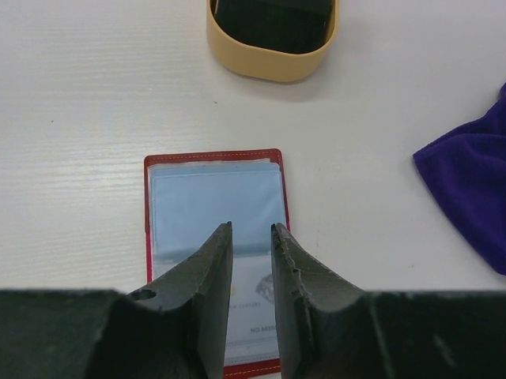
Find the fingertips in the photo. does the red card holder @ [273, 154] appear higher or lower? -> higher
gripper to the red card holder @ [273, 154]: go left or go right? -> right
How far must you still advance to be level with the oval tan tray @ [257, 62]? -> 6.2 inches
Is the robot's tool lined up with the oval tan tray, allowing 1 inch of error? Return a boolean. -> true
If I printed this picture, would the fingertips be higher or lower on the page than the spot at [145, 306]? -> higher
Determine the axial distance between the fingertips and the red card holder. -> 4.4 inches
